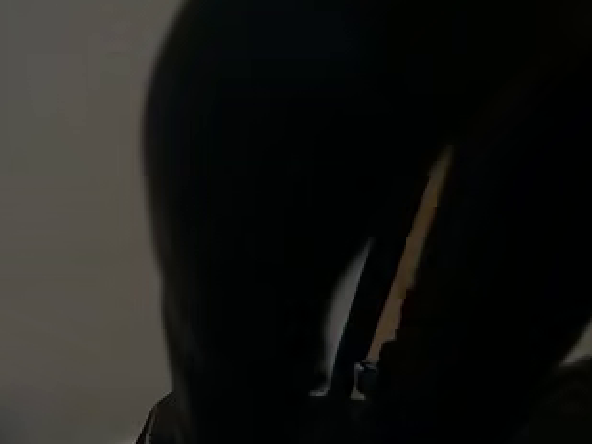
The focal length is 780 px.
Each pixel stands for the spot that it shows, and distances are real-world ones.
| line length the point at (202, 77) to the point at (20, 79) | 35.5 cm |
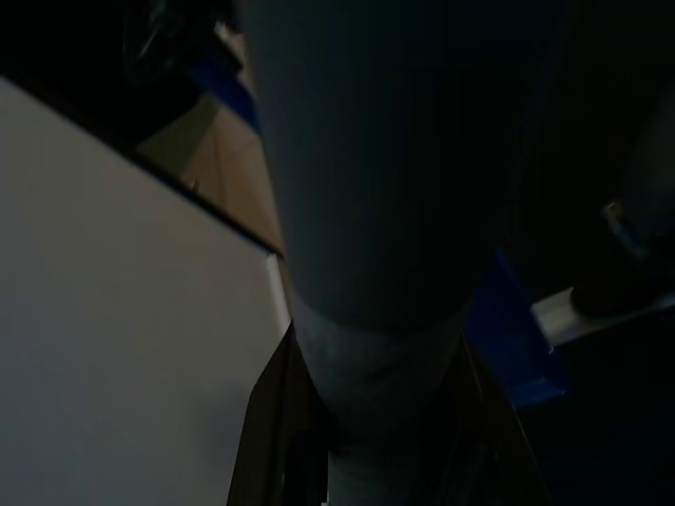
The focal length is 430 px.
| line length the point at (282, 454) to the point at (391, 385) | 1.8 cm |
